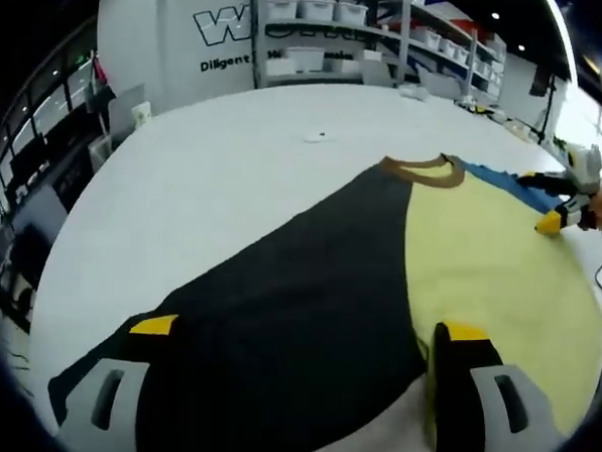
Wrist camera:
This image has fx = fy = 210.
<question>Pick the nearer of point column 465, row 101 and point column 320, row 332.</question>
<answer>point column 320, row 332</answer>
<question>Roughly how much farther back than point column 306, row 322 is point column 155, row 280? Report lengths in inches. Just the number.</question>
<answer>0.9</answer>
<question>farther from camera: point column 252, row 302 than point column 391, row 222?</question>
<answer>No.</answer>
